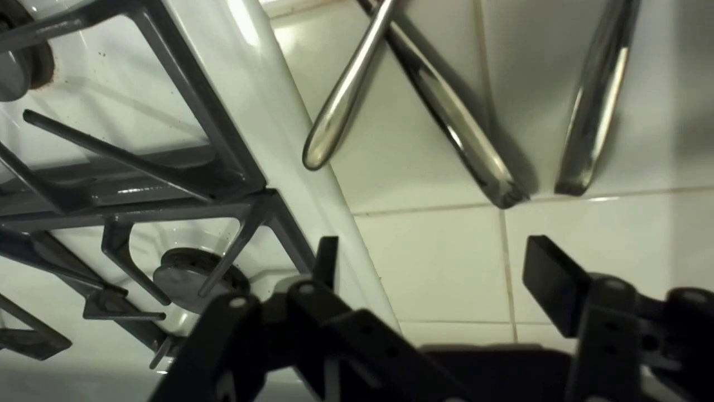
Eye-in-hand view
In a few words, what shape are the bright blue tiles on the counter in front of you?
Square-looking, but white, not blue.

Guess how far the spot near (596, 105) is from the lens. [centimetres]
About 16.2 centimetres.

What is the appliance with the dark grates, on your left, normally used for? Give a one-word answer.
Cooking

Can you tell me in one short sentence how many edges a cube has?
A cube has twelve edges.

what depth is point (319, 261) at
[centimetres]
About 13.7 centimetres.

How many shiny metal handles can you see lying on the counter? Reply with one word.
Three

